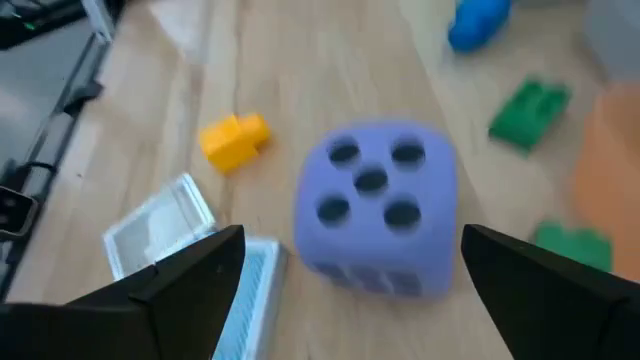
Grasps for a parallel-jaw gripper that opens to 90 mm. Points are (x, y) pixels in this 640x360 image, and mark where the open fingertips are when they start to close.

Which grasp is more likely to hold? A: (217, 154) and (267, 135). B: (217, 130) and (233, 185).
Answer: B

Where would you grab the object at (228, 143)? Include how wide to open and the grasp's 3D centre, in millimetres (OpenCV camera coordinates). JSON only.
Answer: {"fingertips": [[209, 178], [269, 116]], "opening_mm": 79, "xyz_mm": [-74, -33, 296]}

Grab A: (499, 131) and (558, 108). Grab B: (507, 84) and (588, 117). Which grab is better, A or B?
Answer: B

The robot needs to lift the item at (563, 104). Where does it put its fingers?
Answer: [[476, 135], [583, 103]]

